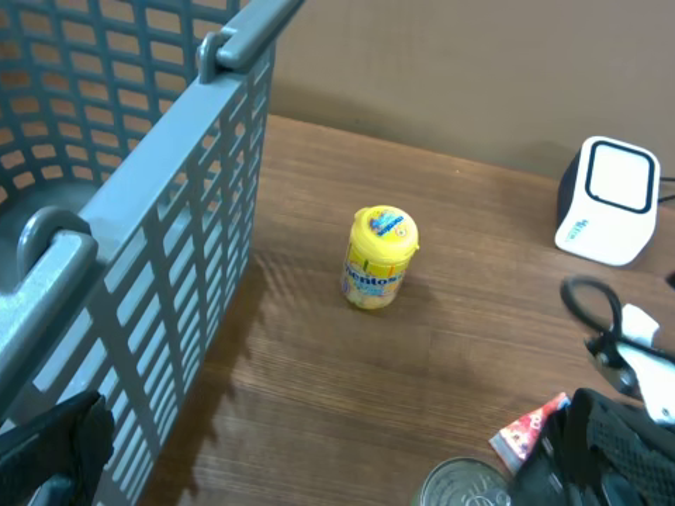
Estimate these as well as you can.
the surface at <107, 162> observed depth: 0.42 meters
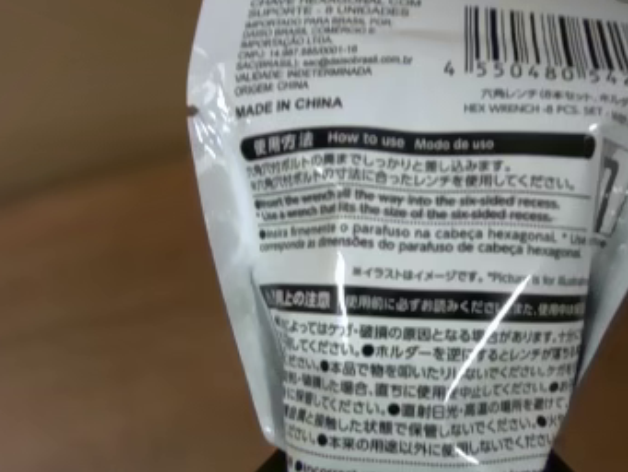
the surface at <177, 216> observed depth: 0.43 meters
